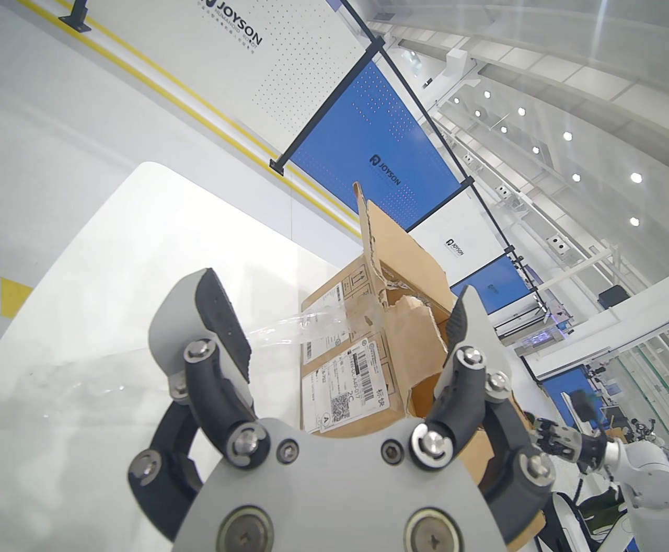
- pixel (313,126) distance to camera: 189cm
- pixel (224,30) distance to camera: 141cm
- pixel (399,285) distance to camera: 45cm
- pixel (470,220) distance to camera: 275cm
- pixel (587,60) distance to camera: 424cm
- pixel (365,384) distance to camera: 28cm
